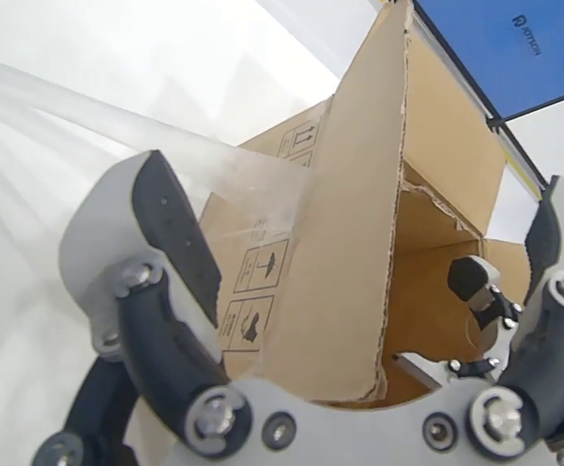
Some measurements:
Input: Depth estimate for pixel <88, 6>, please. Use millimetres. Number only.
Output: 361
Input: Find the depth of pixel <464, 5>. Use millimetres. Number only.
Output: 2077
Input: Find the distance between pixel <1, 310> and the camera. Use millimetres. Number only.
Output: 300
